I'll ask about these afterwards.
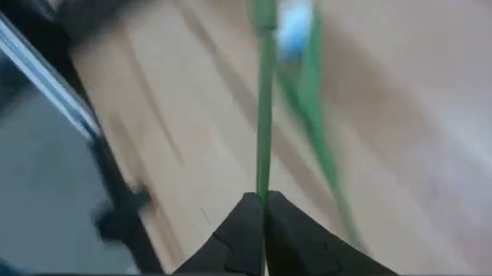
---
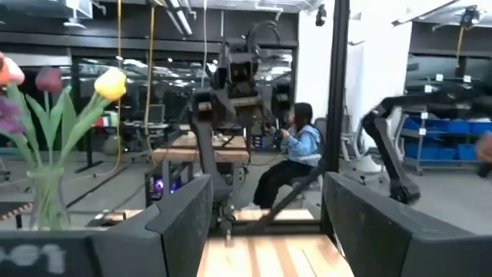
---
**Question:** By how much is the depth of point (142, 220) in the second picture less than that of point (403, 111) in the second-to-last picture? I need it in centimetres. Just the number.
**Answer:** 18.7

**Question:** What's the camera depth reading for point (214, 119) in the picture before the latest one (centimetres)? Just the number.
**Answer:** 30.2

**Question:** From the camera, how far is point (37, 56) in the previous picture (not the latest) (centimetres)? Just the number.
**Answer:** 32.3

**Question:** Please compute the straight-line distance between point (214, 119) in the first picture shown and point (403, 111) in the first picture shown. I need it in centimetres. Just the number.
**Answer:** 15.0

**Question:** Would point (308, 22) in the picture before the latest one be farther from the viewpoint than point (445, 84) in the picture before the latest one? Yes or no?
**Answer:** yes

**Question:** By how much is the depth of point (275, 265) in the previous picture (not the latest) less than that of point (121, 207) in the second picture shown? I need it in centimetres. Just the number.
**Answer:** 274.4

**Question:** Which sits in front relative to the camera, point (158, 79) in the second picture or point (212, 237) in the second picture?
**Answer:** point (212, 237) in the second picture

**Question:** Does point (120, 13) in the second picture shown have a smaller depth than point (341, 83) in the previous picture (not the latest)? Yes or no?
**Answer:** no

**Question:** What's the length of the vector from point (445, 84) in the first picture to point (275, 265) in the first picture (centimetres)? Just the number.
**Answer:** 22.4

